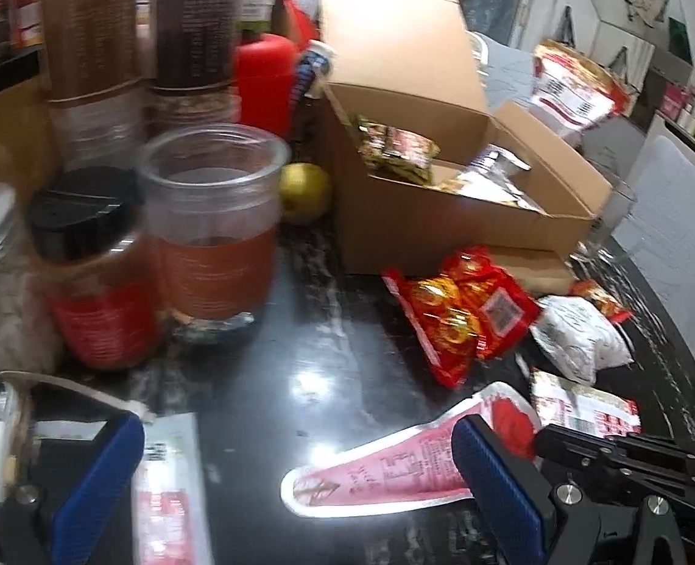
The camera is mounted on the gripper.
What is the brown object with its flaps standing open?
A cardboard box
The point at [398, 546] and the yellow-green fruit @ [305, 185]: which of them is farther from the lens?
the yellow-green fruit @ [305, 185]
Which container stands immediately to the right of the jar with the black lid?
A clear container with reddish-brown contents
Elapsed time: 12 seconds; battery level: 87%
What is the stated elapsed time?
12 seconds
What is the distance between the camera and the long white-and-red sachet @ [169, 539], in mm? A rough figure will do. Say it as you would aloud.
one hundred thirty-seven millimetres
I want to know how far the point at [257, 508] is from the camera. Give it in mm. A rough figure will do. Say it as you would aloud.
one hundred sixty-two millimetres
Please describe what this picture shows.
The picture shows a glossy dark countertop holding jars, an open cardboard box and several food packets, with the blue-padded fingers of a gripper in the foreground.
